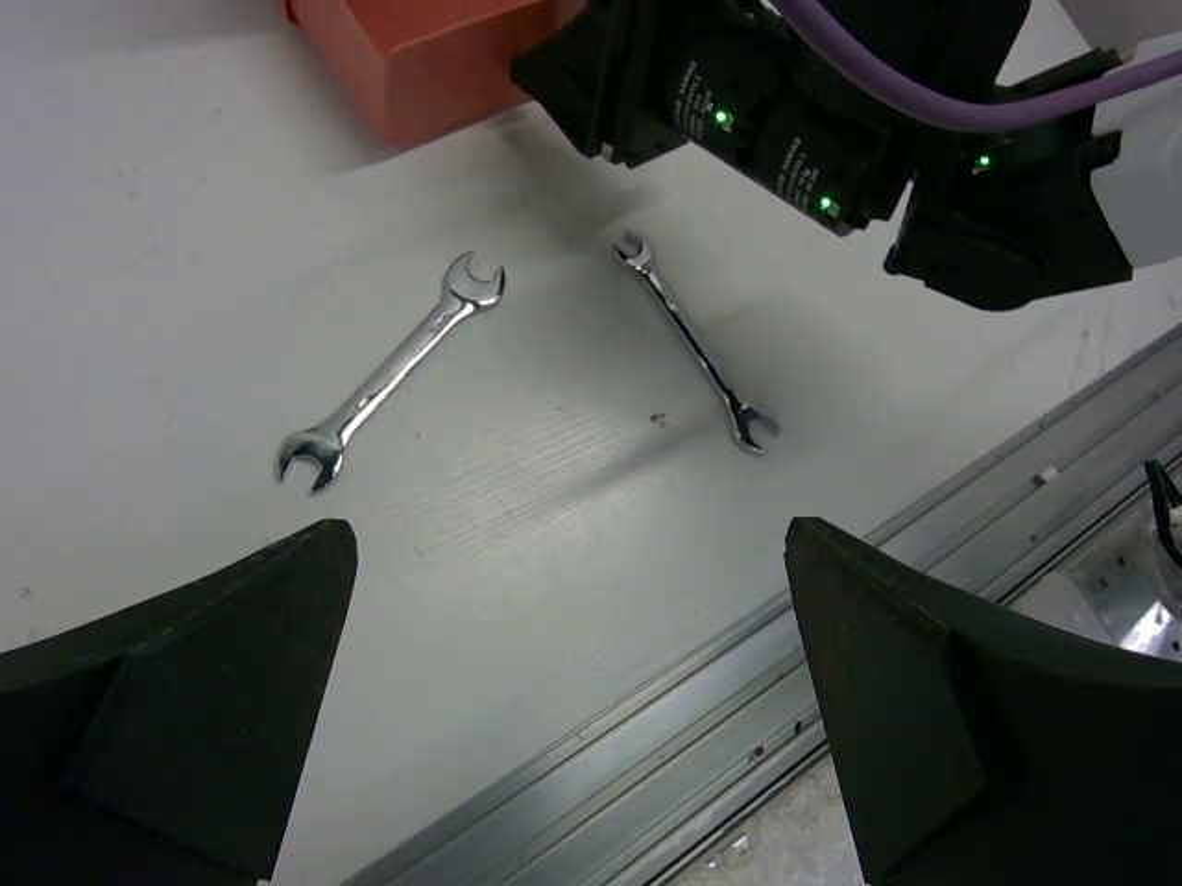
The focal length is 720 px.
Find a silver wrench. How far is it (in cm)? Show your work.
Location: (466, 296)
Opposite edges: (310, 461), (479, 281)
Span in the image = √((479 - 310)² + (461 - 281)²) = 247 px
Real span ≈ 13.0 cm
Depth = focal length × real span / span in the image = 720 × 13.0 / 247 = 37.9 cm
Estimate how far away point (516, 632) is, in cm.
34.5
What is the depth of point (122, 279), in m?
0.34
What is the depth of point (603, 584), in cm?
36.5
